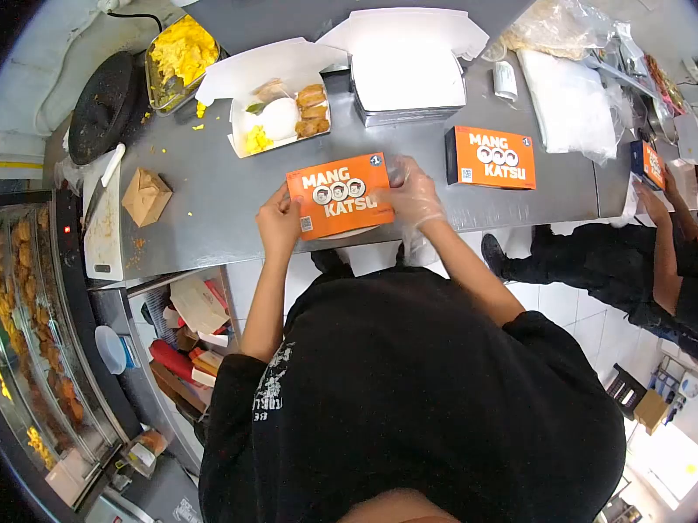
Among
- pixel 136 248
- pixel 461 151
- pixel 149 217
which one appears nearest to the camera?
pixel 461 151

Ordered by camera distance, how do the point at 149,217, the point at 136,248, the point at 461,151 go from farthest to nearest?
the point at 136,248 > the point at 149,217 > the point at 461,151

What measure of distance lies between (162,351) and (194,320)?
21.43 inches

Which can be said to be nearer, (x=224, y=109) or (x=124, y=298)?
(x=224, y=109)

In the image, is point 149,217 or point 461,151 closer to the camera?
point 461,151

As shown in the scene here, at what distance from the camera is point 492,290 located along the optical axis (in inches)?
13.25

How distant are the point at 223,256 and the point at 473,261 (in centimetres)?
49.2

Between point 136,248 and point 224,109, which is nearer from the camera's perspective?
point 224,109

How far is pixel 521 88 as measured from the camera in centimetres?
43.0

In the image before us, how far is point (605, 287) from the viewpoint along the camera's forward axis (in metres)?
0.602

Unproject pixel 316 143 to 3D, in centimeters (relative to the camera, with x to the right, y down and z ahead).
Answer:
(-6.7, -23.4, 49.8)

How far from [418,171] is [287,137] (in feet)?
0.847

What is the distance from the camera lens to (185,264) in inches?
21.40

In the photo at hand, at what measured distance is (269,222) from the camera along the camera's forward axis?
399mm

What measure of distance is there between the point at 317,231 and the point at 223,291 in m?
1.036

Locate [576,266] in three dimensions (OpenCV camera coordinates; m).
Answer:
(0.857, 0.021, 0.745)

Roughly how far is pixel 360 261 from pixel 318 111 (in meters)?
0.909

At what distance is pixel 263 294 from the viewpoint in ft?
1.263

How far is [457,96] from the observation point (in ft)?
1.286

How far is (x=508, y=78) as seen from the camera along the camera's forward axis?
0.403 meters

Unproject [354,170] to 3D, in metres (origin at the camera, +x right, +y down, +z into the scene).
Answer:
(0.008, -0.154, 0.437)

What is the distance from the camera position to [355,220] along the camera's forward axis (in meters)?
0.461

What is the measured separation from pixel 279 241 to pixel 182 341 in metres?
1.336
